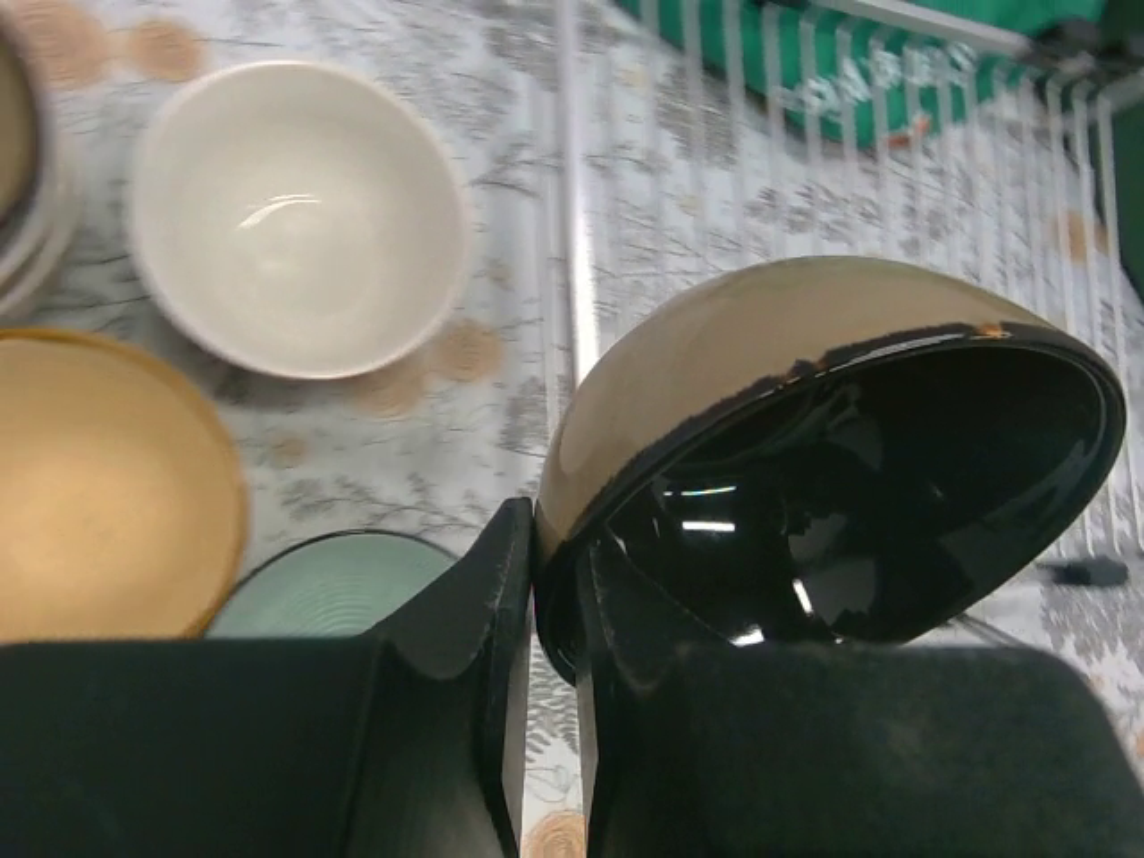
The camera sees the white bowl @ x=299, y=215 at a depth of 11.5 inches.
As far as I can tell, the tan bowl @ x=828, y=447 is 7.0 inches from the camera.
To fit around the white bowl @ x=299, y=215, the fingers should spread 4.5 inches.
